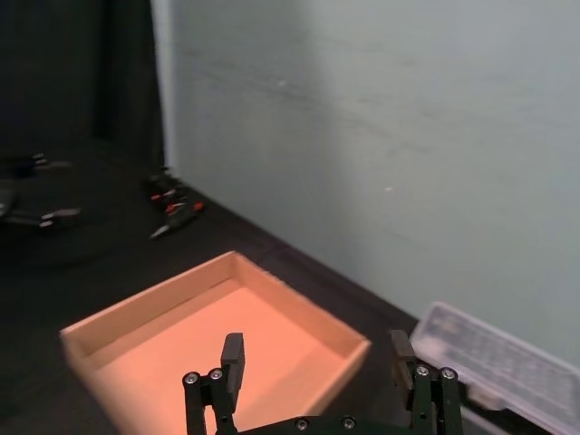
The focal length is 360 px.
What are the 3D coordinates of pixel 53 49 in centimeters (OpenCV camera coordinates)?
(-51.8, -37.1, 77.5)

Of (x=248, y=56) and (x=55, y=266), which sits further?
(x=248, y=56)

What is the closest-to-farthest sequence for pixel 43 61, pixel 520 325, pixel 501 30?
pixel 501 30 < pixel 520 325 < pixel 43 61

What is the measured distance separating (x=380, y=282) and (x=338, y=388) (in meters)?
0.489

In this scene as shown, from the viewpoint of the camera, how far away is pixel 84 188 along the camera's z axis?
2.021 feet

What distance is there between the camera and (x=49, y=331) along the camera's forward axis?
0.352m

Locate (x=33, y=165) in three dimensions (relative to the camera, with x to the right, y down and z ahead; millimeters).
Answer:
(-285, -59, 394)

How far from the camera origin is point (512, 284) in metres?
0.615

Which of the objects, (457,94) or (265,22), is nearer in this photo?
(457,94)

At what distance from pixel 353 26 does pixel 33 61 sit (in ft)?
2.211

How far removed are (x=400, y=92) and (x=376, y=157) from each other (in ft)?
0.421

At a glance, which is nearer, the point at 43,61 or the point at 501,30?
the point at 501,30

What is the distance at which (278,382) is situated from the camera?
1.112 feet

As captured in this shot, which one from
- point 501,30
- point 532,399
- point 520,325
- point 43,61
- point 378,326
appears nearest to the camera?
point 532,399

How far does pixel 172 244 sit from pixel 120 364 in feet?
0.681

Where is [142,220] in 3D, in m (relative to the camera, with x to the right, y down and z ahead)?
(-0.227, 0.004, 0.552)

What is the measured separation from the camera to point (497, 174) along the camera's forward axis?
1.908 feet

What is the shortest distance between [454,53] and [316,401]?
562 millimetres

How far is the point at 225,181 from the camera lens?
1052mm

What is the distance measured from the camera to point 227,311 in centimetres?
41.3

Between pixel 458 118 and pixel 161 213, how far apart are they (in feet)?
1.695

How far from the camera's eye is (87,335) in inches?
12.75

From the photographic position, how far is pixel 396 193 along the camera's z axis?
708 millimetres
